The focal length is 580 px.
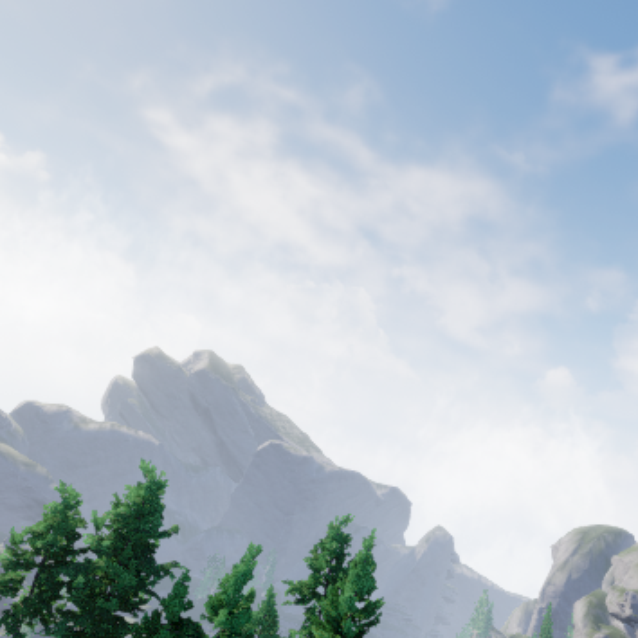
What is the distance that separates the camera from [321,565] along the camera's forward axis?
34904 mm

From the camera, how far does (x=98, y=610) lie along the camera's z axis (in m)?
28.8

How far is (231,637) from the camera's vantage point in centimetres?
2527

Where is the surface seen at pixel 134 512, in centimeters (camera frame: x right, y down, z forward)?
(-864, 976, 3019)

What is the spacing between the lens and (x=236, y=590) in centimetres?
2581

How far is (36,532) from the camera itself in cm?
3121

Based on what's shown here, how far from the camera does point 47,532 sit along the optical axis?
31.5 meters

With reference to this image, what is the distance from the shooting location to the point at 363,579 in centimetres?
2979

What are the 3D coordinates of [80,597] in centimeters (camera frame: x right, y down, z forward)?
(-1051, 1300, 2847)

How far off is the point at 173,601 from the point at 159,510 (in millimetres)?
5159

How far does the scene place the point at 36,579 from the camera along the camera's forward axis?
30786 mm

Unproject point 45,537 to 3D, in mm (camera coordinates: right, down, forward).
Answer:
(-12828, 10940, 30724)

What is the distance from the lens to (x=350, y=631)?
28739 millimetres
